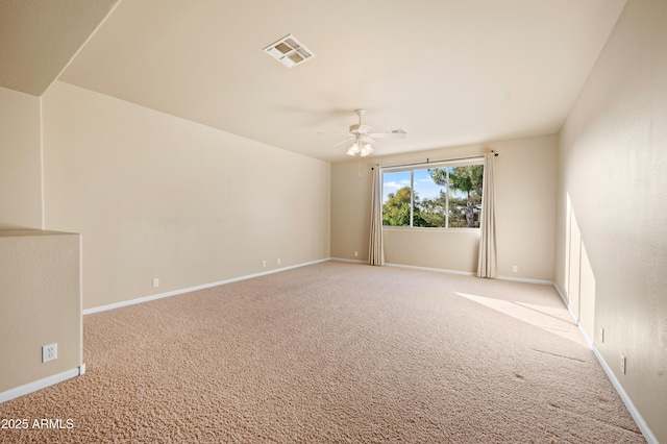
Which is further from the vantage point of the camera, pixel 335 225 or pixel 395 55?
pixel 335 225

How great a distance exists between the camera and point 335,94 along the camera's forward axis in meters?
3.21

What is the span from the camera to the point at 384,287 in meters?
4.59

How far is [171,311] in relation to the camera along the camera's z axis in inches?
132

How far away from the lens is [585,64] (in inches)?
102

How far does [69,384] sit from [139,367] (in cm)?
40

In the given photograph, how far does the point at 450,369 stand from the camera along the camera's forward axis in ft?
6.84

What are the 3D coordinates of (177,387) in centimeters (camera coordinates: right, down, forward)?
(-109, 116, 184)

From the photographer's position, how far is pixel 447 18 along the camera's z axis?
1987 mm

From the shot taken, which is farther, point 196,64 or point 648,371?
point 196,64

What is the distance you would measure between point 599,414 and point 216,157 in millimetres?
5275

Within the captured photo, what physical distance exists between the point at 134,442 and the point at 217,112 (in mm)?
3741

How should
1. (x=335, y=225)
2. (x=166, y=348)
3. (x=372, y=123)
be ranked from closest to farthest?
(x=166, y=348)
(x=372, y=123)
(x=335, y=225)

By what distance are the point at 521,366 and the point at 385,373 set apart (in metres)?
1.14

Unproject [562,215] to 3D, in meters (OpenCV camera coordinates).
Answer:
(3.58, -0.11, 4.11)

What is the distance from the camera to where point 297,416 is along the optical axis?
1570 mm

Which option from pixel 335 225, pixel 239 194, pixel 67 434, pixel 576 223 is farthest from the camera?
pixel 335 225

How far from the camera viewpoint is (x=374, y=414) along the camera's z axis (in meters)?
1.59

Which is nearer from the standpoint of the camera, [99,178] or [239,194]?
[99,178]

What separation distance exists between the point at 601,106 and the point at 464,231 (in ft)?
11.6

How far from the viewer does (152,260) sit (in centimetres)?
379

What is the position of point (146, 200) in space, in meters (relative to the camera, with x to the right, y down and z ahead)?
(-2.66, -0.30, 3.73)

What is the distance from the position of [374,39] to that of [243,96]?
6.04 feet
